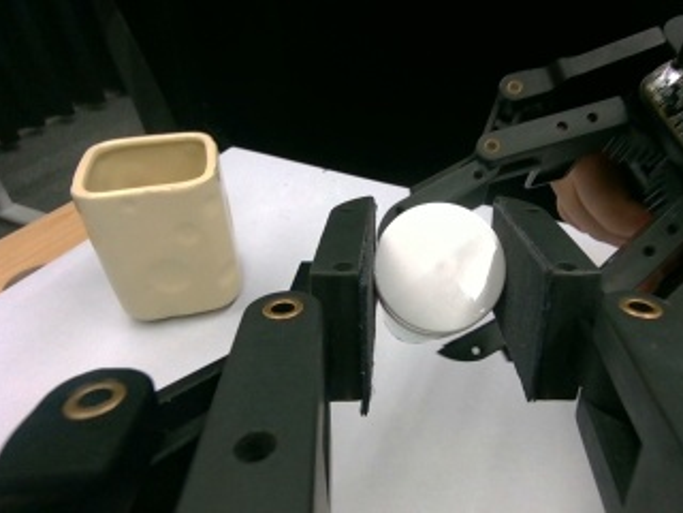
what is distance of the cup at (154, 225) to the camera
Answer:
0.278 meters
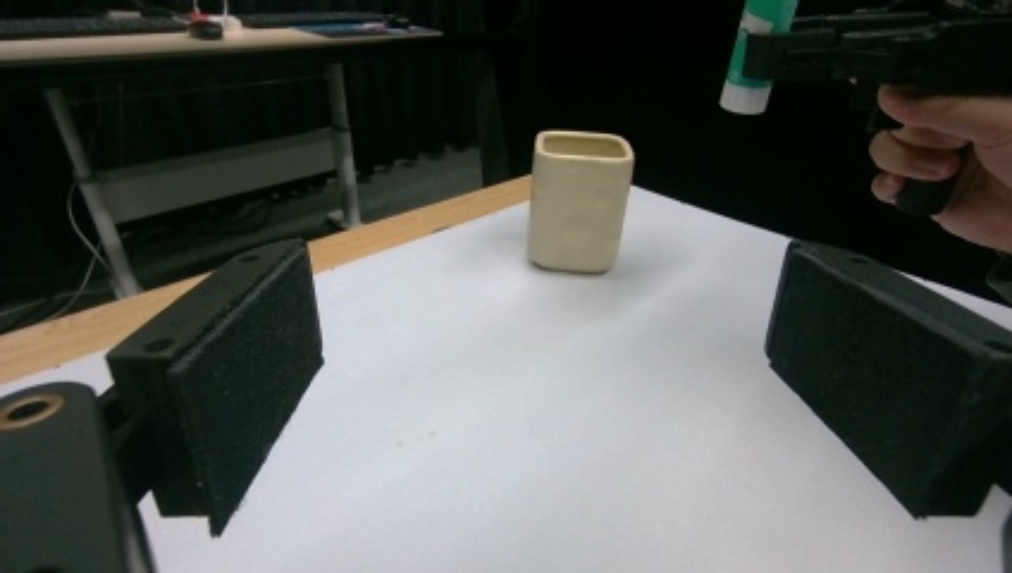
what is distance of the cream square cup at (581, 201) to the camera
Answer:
0.429 meters
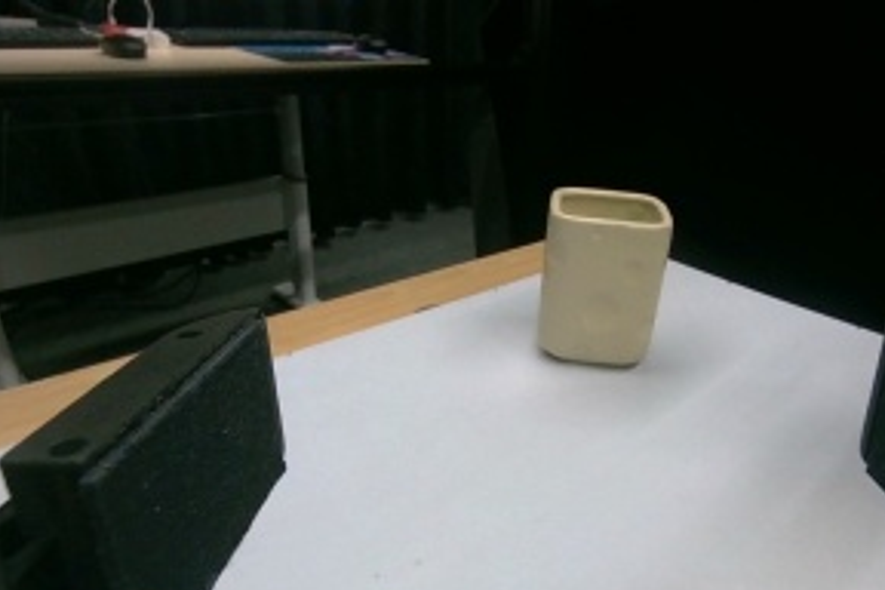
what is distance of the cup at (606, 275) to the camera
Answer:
0.442 meters
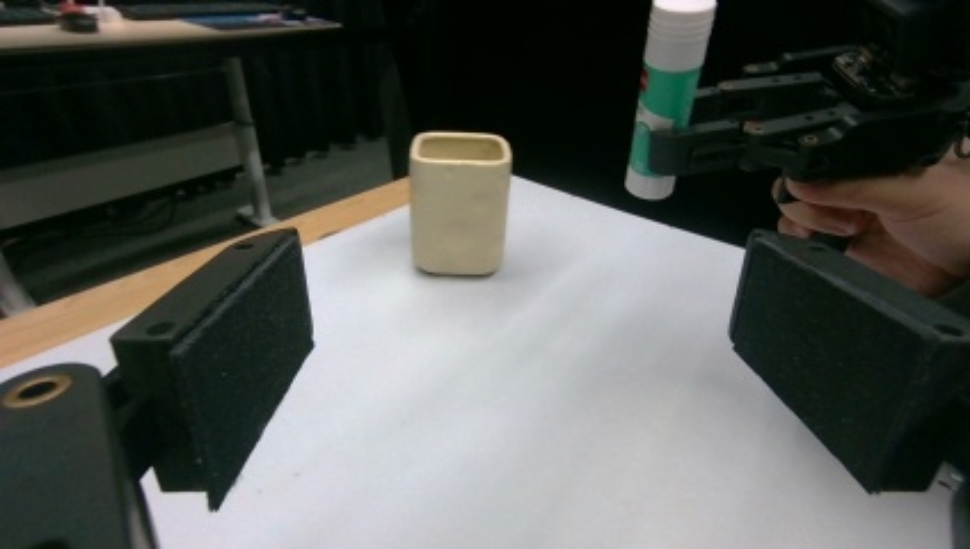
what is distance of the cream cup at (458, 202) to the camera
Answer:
0.399 meters
